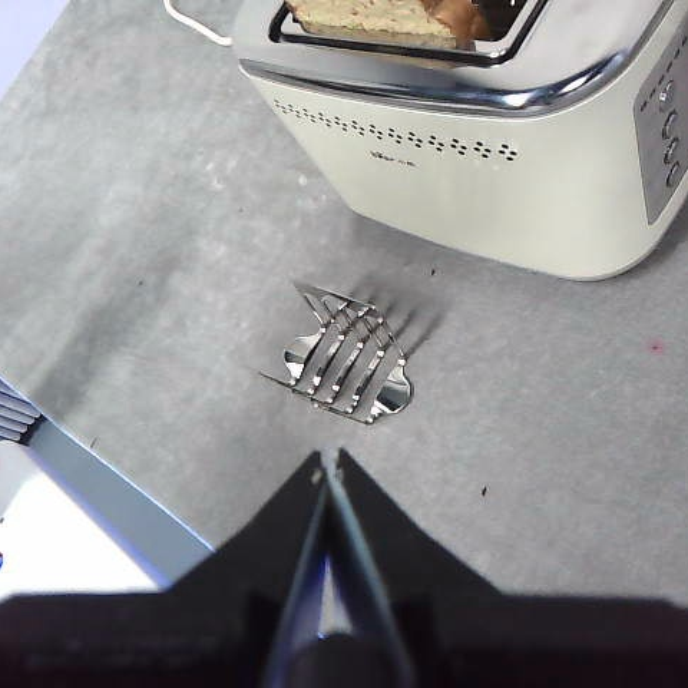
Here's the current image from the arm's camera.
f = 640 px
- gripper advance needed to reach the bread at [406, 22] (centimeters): 24.8
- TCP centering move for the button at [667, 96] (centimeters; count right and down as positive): (+16.0, -6.9)
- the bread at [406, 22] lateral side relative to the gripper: right
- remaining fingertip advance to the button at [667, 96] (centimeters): 22.5
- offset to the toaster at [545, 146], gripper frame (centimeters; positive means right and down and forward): (+10.0, -4.8, +21.0)
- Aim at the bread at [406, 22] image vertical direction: up
